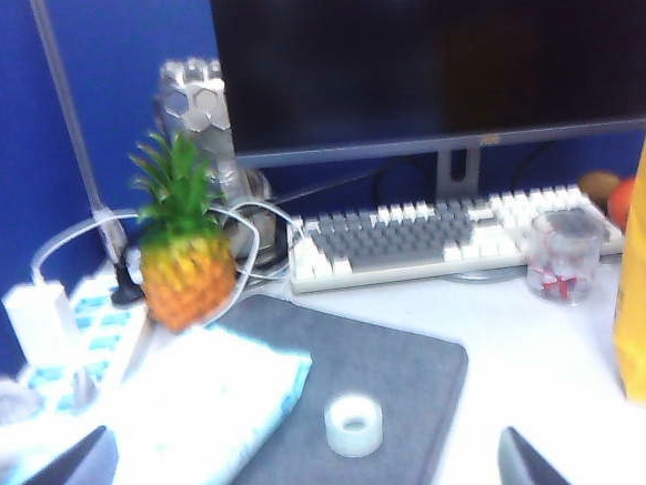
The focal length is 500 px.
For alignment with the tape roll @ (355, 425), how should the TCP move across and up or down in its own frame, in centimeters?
0.9 cm to the right and 25.0 cm down

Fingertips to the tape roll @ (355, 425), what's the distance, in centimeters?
32.7 cm

